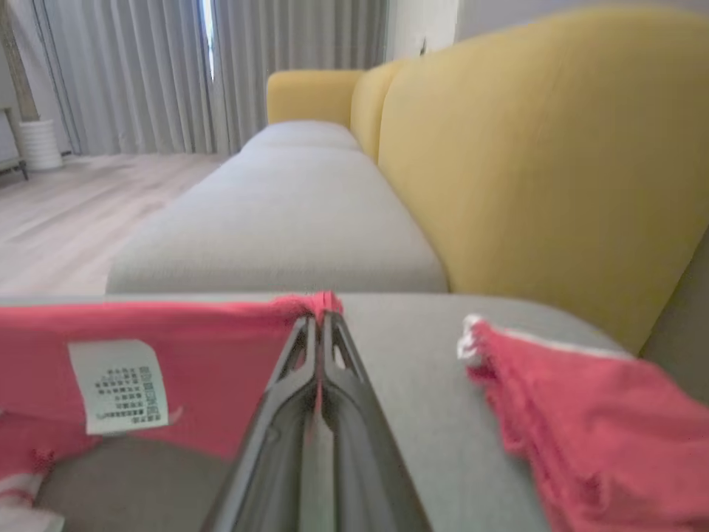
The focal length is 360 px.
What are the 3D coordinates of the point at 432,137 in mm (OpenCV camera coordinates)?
(155, -259, 780)

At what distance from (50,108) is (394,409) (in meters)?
4.146

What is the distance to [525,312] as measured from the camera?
1.390 ft

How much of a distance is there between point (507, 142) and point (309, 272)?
0.313 m

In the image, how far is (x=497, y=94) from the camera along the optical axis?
0.529m

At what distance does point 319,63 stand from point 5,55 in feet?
7.964

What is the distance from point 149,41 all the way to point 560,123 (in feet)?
12.106

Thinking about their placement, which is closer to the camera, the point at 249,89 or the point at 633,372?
the point at 633,372

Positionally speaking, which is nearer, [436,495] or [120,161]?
[436,495]

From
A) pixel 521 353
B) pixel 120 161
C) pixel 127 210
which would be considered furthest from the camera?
pixel 120 161

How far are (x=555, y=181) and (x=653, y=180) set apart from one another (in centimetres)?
11.8

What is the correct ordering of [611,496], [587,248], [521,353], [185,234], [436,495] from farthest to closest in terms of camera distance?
1. [185,234]
2. [587,248]
3. [521,353]
4. [436,495]
5. [611,496]

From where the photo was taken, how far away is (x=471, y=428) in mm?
242

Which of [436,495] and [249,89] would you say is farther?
[249,89]

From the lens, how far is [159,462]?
191 mm

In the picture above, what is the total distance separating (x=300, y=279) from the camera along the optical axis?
0.539 metres

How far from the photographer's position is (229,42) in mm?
3103

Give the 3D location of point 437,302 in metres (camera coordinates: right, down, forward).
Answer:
(0.093, 0.042, 0.421)

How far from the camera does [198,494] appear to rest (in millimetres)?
178

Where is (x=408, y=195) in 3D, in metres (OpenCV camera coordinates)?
(0.131, -0.176, 0.949)

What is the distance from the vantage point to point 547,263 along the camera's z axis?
520mm

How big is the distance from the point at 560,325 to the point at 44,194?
2731 millimetres

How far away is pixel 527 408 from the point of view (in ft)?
0.691
